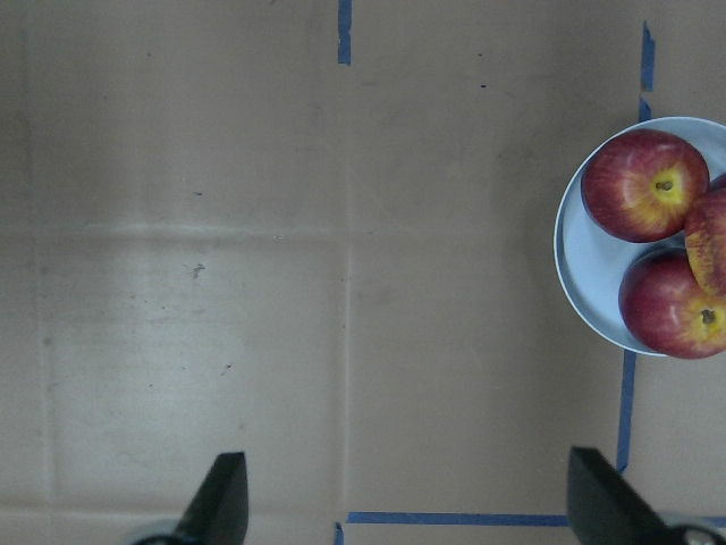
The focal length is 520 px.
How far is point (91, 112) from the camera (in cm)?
40.8
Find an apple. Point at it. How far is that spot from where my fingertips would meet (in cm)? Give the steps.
Where the fingertips would meet: at (405, 466), depth ≈ 16.0 cm
Apple: at (647, 175), depth ≈ 34.3 cm
Forward = object depth − fingertip depth = 34.3 − 16.0 = 18.3 cm
Right of the fingertips ≈ 17.1 cm
Down from the fingertips ≈ -12.1 cm
Straight-line distance = √(forward² + right² + down²) = √(18.3² + 17.1² + (-12.1)²) = 27.8 cm
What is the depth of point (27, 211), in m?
0.415
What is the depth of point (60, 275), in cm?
42.0
